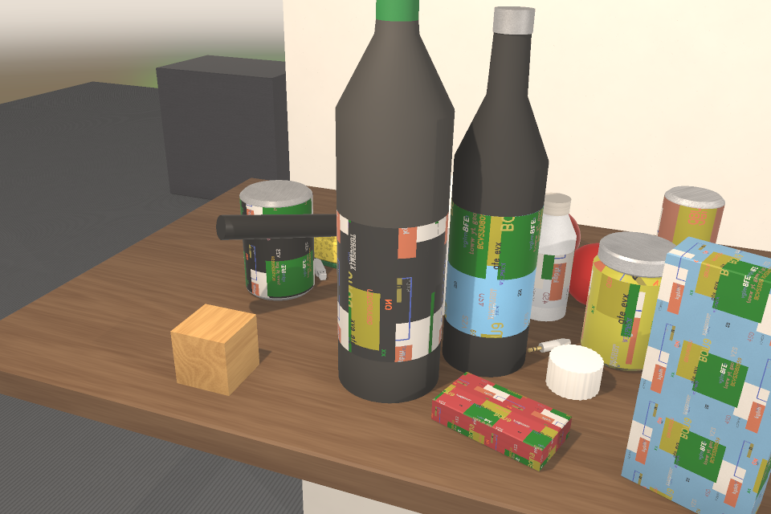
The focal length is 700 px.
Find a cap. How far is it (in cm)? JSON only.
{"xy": [574, 372], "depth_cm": 57.0}
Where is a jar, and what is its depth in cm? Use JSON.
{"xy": [624, 297], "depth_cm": 58.9}
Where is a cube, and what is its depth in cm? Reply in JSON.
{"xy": [215, 348], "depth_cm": 56.0}
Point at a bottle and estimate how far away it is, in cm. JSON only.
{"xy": [496, 214], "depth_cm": 54.5}
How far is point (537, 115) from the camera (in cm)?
105.2
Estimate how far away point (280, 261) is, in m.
0.705
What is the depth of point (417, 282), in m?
0.530
